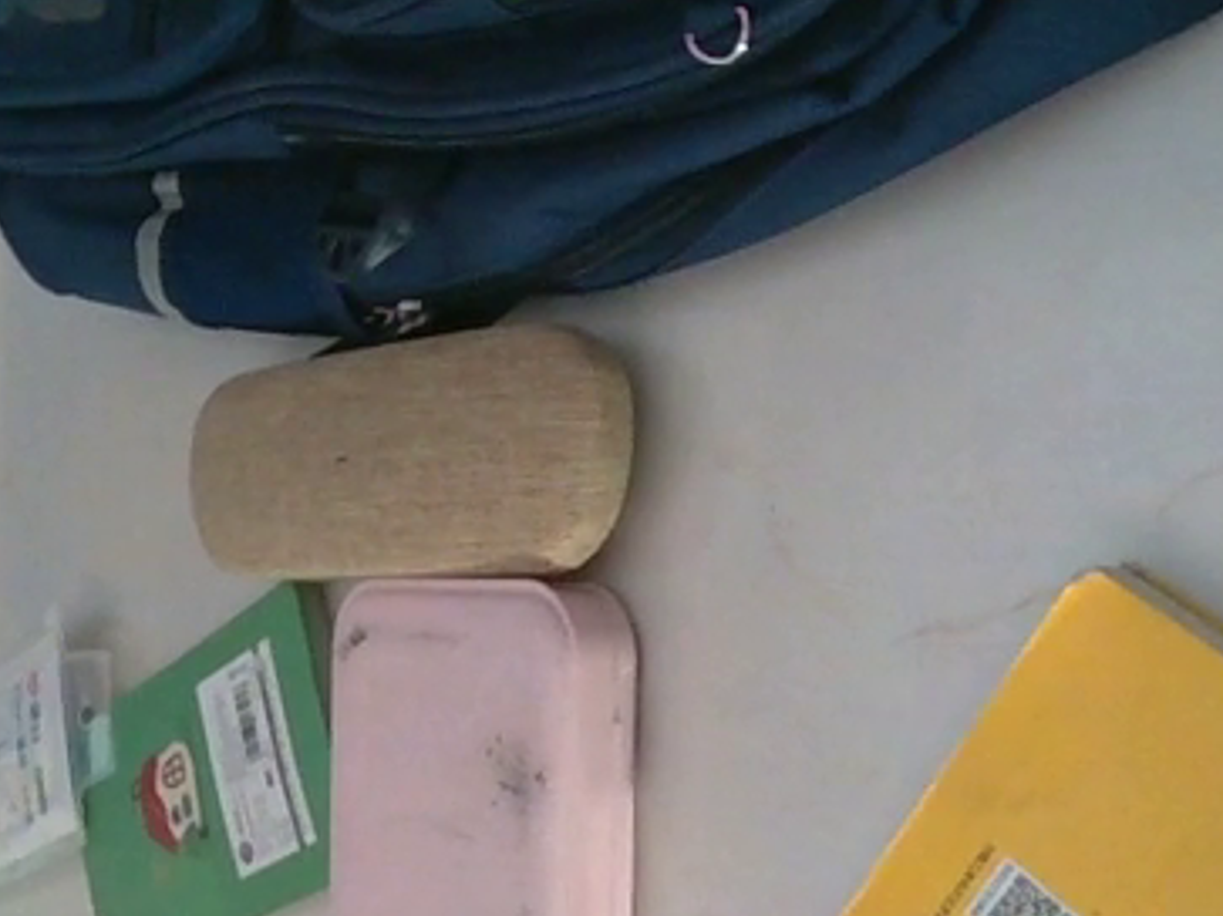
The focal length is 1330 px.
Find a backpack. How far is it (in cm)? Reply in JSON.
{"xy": [341, 75], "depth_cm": 30.2}
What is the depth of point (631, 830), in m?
0.32
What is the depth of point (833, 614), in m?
0.29
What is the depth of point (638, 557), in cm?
32.6
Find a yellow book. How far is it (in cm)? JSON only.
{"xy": [1174, 907], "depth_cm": 22.8}
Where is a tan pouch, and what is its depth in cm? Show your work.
Location: (446, 456)
Edges: (410, 346), (414, 575)
Size in the image = √((414 - 410)² + (575 - 346)²) = 229 px
Physical size ≈ 5.8 cm
Distance from the camera = focal length × physical size / size in the image = 1330 × 5.8 / 229 = 33.7 cm
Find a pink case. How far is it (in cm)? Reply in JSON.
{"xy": [483, 705], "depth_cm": 31.9}
